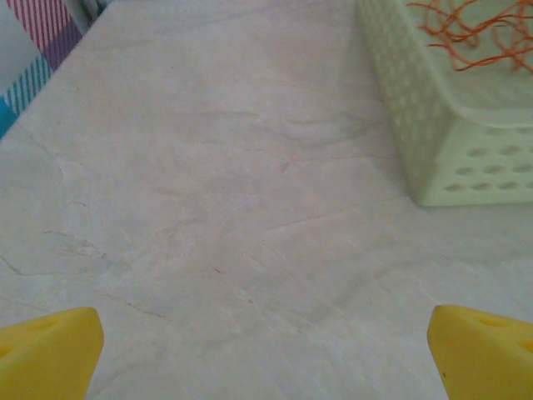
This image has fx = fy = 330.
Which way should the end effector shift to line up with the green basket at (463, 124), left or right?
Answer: Hmm, right.
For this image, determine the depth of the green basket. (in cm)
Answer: Its depth is about 13.8 centimeters.
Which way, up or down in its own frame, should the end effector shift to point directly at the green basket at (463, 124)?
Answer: It's up.
